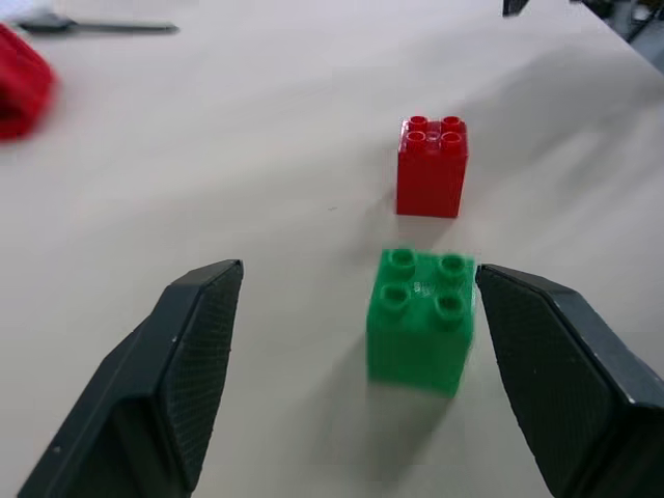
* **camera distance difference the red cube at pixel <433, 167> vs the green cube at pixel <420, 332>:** 6.9 cm.
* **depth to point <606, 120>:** 25.3 cm.
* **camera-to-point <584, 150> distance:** 23.2 cm.
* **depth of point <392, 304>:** 12.7 cm.
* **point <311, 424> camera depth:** 13.4 cm.
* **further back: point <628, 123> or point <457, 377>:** Point <628, 123>.
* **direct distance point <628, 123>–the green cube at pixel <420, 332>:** 22.5 cm.
